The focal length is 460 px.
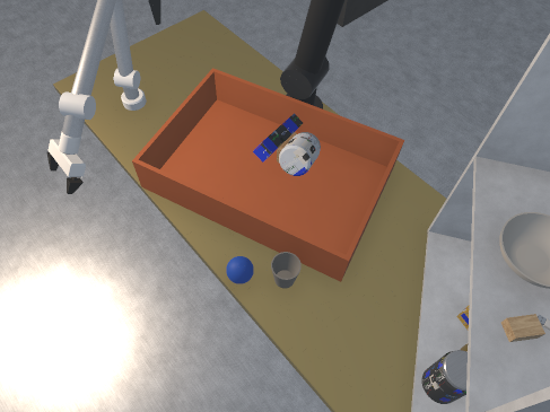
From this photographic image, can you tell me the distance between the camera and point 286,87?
4.283 ft

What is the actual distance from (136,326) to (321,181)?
936 mm

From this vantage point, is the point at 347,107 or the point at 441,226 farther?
the point at 347,107

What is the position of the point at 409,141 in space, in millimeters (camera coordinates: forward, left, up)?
(2239, -651, 314)

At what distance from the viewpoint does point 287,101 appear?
51.57 inches

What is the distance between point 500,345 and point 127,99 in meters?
1.183

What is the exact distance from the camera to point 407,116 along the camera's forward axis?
7.628 ft

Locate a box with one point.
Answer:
(277,138)

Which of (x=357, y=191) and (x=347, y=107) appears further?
(x=347, y=107)

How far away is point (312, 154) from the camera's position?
1.160 meters

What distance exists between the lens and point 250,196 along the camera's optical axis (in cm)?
126.4

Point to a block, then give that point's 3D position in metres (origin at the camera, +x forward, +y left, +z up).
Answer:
[523, 327], at (0.736, -0.386, -0.189)

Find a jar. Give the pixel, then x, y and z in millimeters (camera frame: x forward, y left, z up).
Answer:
(299, 154), at (1142, -62, 130)

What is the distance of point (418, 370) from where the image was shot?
102.7 centimetres

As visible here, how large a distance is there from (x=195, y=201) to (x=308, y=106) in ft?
1.368

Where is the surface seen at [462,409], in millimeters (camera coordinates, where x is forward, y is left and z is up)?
(989, -390, -423)

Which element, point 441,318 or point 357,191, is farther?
point 357,191

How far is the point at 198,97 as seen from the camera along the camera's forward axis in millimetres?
1335

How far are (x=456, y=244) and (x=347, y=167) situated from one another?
1.168ft

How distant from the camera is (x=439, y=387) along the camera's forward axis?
92.7cm
